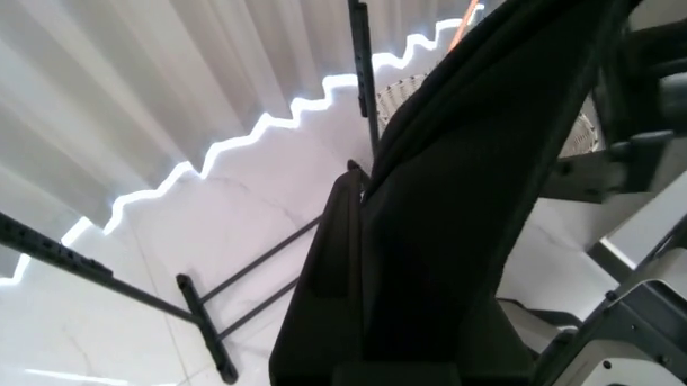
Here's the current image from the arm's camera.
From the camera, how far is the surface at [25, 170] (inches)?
Close to 43.5 inches.
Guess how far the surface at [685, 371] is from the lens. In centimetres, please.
Roughly 35.1 centimetres.
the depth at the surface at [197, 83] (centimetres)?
Maybe 123.2 centimetres.
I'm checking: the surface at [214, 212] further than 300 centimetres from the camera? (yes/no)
no
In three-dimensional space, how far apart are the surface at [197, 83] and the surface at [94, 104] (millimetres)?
I'd say 307 millimetres.
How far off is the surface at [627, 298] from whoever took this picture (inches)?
Somewhere near 14.8 inches.
